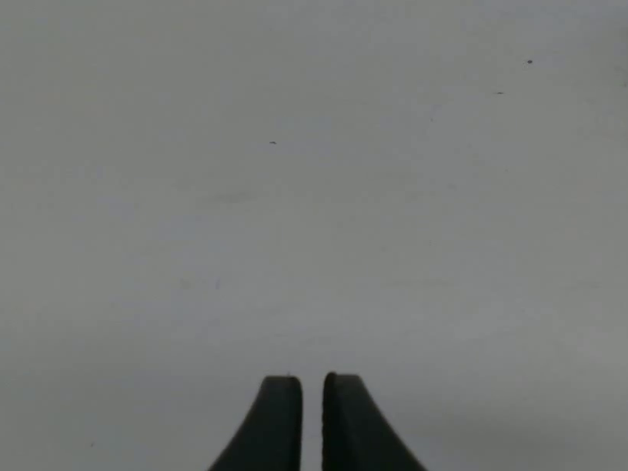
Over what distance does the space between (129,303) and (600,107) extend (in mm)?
291

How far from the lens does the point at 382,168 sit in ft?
1.158

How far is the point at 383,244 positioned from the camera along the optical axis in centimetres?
31.3

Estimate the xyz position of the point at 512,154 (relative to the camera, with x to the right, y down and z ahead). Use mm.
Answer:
(104, -43, 370)

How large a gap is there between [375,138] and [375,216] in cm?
6.4

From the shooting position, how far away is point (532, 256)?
0.313 metres

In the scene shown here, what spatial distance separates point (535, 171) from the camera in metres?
0.360

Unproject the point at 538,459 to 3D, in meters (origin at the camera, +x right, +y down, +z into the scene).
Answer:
(0.075, 0.075, 0.238)

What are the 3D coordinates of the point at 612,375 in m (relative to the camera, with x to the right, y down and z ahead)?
(0.112, 0.053, 0.266)

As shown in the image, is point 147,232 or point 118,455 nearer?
point 118,455

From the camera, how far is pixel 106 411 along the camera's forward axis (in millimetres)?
240

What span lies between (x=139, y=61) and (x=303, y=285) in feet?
0.673

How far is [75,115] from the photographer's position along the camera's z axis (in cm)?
37.1

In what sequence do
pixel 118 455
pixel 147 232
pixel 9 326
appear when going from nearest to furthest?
pixel 118 455
pixel 9 326
pixel 147 232

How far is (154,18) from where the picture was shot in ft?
1.501

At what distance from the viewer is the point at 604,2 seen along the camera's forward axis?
515 mm

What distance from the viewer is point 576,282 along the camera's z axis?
0.992 ft

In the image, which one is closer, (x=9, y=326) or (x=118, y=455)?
(x=118, y=455)

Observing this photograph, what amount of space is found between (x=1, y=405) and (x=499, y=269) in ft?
0.674

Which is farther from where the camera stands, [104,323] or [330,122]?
[330,122]

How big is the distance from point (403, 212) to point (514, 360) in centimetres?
9.1

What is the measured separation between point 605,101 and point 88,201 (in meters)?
0.296

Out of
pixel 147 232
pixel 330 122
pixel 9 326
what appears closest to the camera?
pixel 9 326
